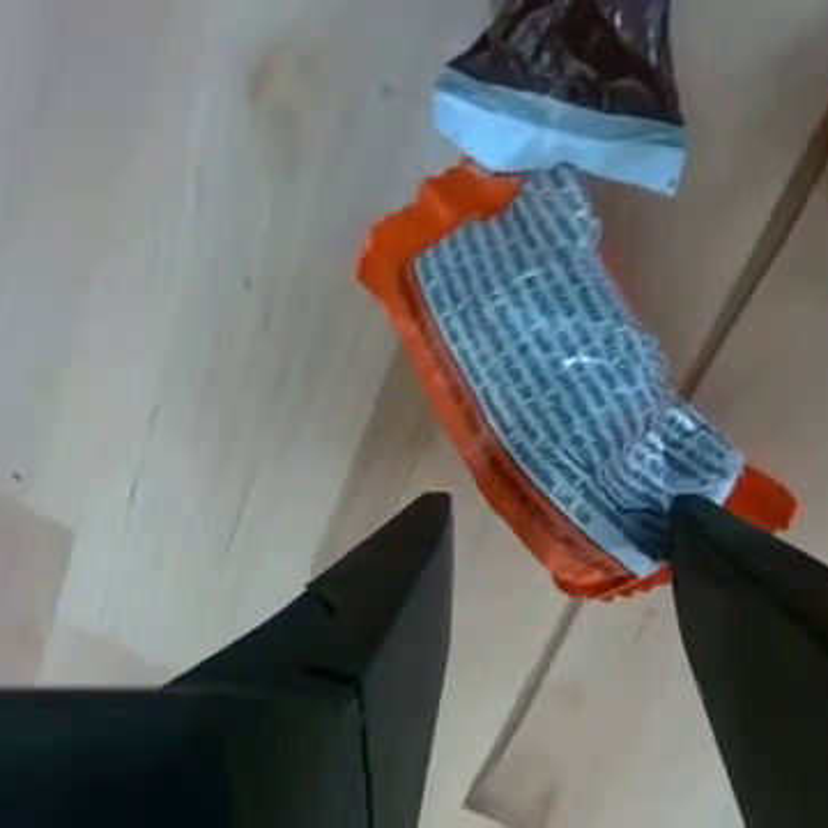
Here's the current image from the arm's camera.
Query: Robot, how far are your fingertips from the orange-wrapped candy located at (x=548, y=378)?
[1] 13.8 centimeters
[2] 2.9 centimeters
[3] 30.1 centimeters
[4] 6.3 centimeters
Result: 2
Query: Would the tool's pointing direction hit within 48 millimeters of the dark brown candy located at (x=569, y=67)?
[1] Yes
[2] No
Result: 2
